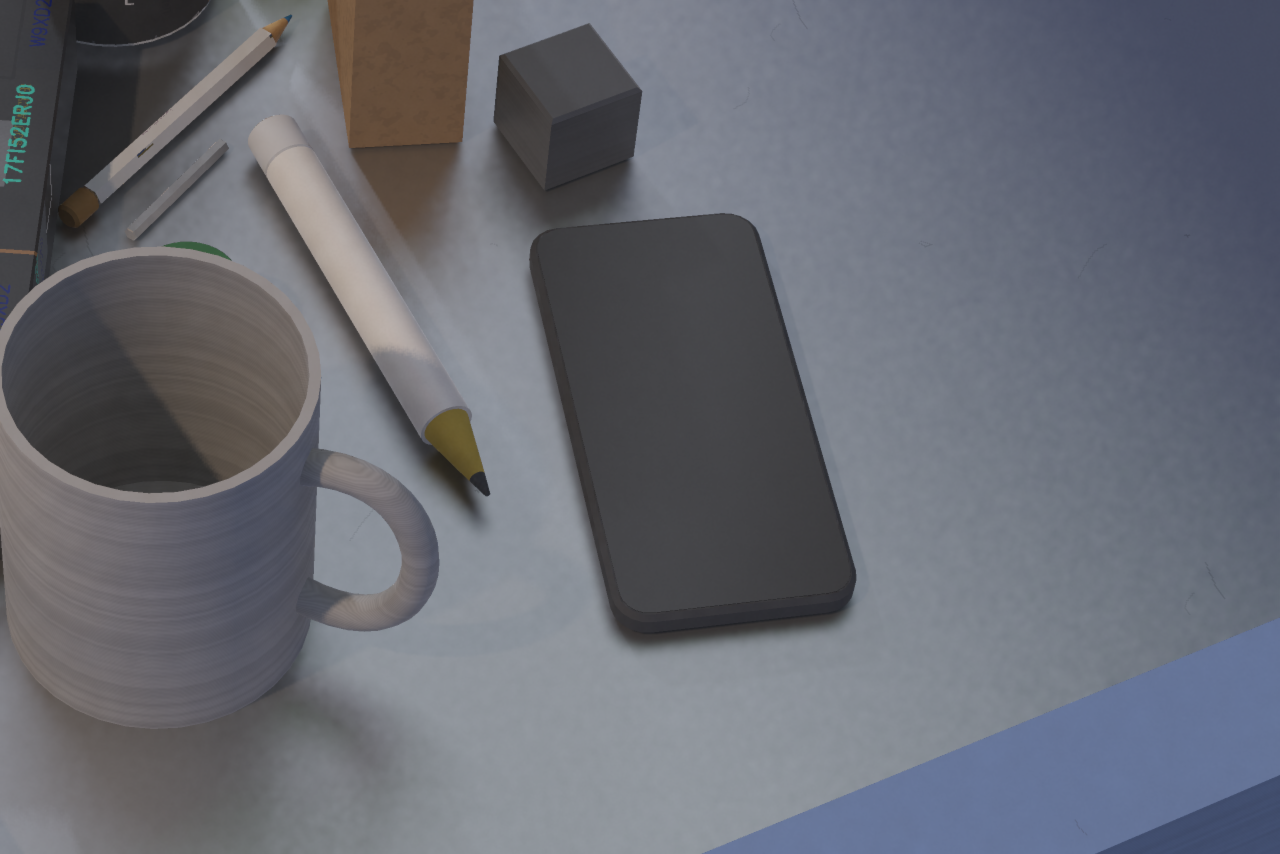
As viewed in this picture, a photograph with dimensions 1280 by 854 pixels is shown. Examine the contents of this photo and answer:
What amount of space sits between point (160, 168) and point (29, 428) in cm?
15.5

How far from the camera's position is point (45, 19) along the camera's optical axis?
109.2 cm

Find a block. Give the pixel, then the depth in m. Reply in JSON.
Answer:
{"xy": [567, 106], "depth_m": 1.096}

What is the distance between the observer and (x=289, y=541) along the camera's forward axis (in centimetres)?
95.3

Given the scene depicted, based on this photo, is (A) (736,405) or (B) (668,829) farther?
(A) (736,405)

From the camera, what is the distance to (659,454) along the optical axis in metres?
1.048

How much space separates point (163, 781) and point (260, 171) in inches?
8.61

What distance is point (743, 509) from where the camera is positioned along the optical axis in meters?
1.039

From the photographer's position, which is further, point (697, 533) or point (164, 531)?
point (697, 533)

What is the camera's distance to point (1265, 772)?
0.456 meters

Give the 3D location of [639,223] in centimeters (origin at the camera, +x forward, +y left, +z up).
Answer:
(110.1, 0.0, 6.1)

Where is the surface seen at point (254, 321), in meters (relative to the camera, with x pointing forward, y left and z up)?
(0.965, 0.101, 0.028)

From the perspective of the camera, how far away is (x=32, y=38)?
1.087m

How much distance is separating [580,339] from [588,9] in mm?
143

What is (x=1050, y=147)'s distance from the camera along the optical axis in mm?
1147

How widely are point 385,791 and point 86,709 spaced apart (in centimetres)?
8.3

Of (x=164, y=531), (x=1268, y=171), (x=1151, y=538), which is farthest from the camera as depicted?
(x=1268, y=171)

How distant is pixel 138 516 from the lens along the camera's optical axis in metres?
0.911
